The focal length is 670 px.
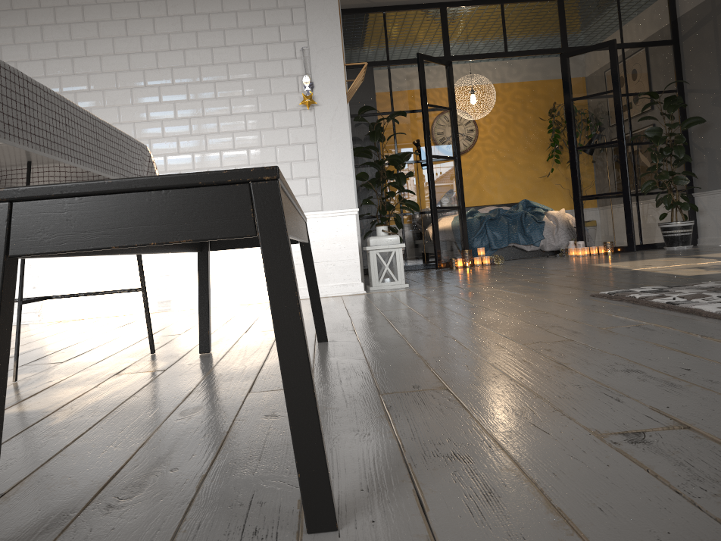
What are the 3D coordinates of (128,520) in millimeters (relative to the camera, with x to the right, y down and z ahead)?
(-313, 335, 921)

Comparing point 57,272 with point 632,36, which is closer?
point 57,272

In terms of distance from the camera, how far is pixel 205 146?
15.1ft

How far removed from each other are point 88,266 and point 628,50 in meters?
6.29

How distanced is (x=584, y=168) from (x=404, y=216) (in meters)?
2.09

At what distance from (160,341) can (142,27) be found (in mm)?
2634

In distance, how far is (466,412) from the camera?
1328mm

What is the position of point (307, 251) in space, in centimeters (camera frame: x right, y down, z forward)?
(-19, -7, 238)

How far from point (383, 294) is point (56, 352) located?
2189 millimetres

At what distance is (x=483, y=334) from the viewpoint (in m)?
2.33

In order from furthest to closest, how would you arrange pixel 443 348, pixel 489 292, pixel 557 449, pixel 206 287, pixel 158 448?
pixel 489 292 → pixel 206 287 → pixel 443 348 → pixel 158 448 → pixel 557 449

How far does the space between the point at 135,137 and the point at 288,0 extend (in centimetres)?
143

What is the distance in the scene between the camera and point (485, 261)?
718 centimetres

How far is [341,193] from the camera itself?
4651 mm

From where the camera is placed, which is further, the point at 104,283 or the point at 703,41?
the point at 703,41

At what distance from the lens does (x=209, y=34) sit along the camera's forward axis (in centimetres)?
456

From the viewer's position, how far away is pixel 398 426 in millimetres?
1271

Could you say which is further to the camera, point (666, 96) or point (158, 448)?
point (666, 96)

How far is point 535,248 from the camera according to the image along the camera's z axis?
799 centimetres

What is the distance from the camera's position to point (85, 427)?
1.47 metres

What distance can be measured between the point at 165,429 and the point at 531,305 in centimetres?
204

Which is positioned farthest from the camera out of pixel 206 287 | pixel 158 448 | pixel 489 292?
pixel 489 292

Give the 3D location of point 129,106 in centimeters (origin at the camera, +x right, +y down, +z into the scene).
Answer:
(-159, -113, 455)
